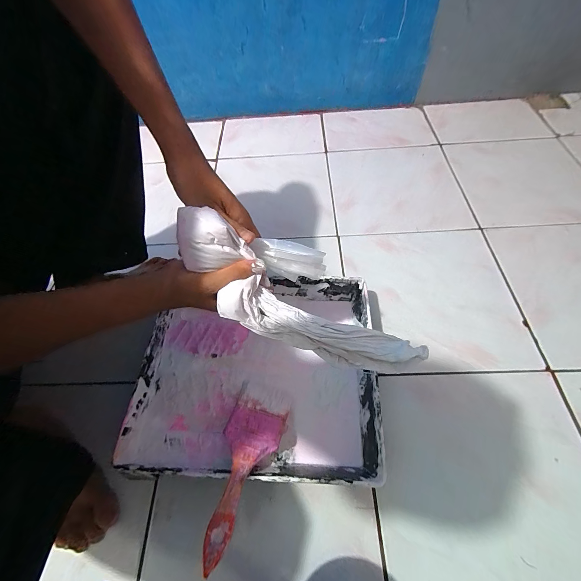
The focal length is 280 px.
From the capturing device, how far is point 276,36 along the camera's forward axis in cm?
70.0

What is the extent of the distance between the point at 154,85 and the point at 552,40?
1.023 m

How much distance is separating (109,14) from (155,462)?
481mm

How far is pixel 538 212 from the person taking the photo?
61.0 cm

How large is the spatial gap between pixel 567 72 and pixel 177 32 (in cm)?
103.7

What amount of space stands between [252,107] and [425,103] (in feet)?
1.671

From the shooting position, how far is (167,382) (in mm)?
424

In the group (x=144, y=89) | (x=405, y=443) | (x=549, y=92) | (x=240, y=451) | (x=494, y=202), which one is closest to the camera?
(x=144, y=89)

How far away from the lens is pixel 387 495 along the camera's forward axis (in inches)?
14.76

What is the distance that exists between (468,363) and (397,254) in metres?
0.238

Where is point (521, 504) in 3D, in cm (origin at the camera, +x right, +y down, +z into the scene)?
(29.9, 27.8, 36.4)

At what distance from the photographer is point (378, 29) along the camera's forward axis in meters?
0.699

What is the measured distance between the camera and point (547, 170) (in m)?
0.672

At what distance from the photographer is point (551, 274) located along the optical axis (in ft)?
1.725

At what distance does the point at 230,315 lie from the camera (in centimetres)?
29.0

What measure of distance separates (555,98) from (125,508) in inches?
53.92

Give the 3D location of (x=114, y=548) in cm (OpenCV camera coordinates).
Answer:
(-22.8, 33.2, 35.5)

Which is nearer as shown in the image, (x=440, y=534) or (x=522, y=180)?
(x=440, y=534)

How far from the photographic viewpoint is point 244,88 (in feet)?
2.580

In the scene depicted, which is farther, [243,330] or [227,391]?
[243,330]

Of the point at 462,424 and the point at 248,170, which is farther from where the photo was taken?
the point at 248,170

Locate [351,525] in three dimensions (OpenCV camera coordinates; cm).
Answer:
(7.7, 30.2, 35.8)

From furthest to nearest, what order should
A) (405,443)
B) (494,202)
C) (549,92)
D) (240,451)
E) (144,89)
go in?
(549,92) → (494,202) → (405,443) → (240,451) → (144,89)
